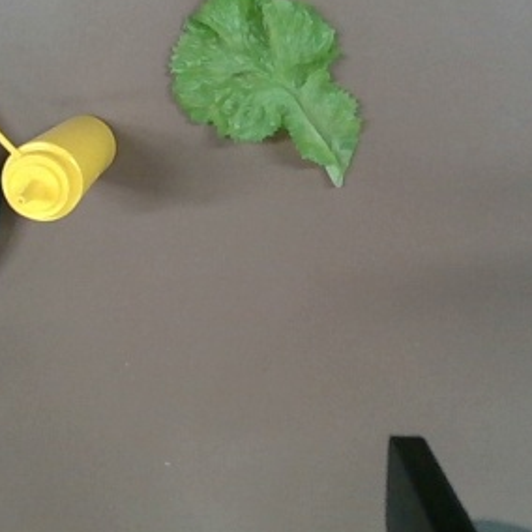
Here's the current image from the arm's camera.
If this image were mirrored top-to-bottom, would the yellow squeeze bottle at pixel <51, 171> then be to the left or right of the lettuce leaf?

Left

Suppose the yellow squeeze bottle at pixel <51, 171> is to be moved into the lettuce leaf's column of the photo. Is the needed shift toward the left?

No

